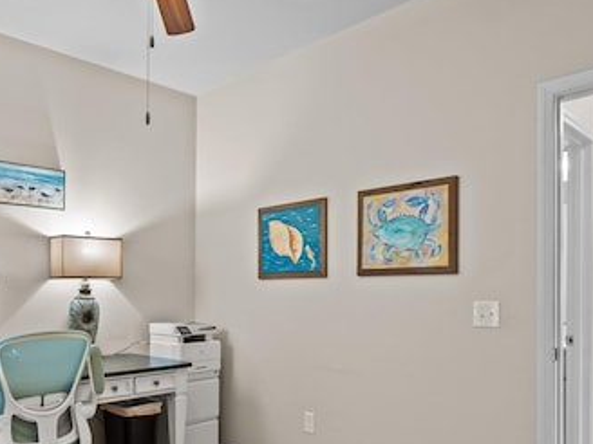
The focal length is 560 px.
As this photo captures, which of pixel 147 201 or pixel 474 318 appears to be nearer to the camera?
pixel 474 318

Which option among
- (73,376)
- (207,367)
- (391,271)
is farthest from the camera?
(207,367)

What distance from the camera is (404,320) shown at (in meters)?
2.99

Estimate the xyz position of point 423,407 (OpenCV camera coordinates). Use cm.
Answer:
(65, 96, 285)

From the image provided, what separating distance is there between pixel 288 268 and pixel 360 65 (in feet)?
4.19

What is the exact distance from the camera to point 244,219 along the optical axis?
13.1ft

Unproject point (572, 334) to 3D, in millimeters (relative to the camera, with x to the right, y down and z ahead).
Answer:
(1557, 656, 3261)

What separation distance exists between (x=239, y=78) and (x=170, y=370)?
83.4 inches

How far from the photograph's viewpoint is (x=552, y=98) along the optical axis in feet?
8.55

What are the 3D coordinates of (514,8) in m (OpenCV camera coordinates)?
(0.98, -0.96, 2.77)

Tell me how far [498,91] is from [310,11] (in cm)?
111

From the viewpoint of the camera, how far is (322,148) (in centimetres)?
352

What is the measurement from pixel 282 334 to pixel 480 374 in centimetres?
135

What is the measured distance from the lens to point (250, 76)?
4.04 meters

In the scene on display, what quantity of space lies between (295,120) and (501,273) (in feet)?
5.46

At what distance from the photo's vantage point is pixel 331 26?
3.40m

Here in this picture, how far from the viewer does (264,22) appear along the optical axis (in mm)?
3324

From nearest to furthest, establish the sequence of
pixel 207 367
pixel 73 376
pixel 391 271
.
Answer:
pixel 73 376 → pixel 391 271 → pixel 207 367

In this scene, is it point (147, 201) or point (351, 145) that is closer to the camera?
point (351, 145)

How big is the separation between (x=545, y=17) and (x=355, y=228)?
135 centimetres

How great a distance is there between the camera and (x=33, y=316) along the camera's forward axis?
3320 millimetres

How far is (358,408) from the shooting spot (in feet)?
10.3
